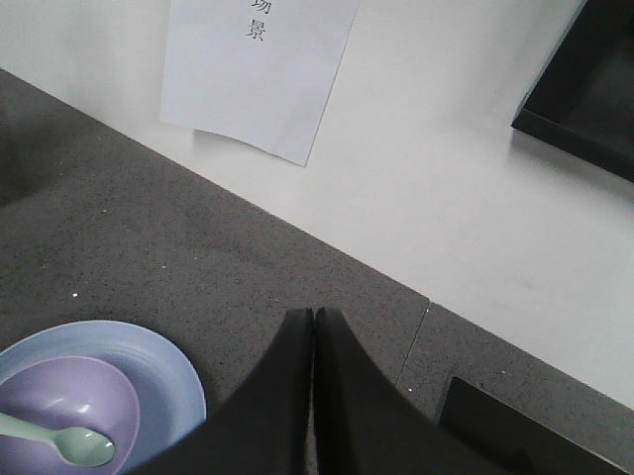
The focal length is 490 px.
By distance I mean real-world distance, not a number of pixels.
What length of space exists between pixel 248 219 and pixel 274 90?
0.215m

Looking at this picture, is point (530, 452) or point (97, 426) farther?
point (530, 452)

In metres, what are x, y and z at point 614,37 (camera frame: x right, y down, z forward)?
(0.239, -0.145, 0.401)

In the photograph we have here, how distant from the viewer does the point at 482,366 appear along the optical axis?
64.5 cm

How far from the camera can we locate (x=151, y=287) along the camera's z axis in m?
0.620

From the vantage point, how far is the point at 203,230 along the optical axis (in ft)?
2.343

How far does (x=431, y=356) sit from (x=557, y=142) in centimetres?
31.5

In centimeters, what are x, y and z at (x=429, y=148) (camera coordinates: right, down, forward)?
(13.2, -8.1, 58.6)

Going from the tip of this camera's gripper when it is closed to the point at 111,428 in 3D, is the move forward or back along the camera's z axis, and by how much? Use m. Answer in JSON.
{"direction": "forward", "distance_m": 0.358}

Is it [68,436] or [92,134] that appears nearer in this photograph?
[68,436]

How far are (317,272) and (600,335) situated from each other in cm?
37.1

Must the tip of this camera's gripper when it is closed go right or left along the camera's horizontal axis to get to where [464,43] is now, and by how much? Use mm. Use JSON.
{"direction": "right", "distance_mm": 149}

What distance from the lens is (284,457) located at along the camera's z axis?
6.0cm

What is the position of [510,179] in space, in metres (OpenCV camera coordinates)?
(0.219, -0.042, 0.563)

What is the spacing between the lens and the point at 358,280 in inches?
27.94

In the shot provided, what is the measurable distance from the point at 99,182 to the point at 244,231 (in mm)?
228

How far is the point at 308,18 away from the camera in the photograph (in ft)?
1.833

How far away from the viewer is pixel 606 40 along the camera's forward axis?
40.4 centimetres

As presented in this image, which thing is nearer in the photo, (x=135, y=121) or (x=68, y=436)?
(x=68, y=436)

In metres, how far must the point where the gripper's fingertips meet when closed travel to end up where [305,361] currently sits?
0.030

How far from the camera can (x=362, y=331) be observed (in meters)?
0.644

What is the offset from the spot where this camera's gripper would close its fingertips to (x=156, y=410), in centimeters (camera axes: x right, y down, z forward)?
(-16.3, 16.5, 37.7)

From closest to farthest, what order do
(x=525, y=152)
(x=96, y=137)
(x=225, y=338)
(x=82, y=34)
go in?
(x=525, y=152), (x=225, y=338), (x=82, y=34), (x=96, y=137)

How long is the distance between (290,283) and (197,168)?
23.9cm

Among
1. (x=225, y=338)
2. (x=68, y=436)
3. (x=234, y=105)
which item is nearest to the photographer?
(x=68, y=436)

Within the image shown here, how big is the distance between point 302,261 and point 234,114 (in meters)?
0.228

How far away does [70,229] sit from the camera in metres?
0.659
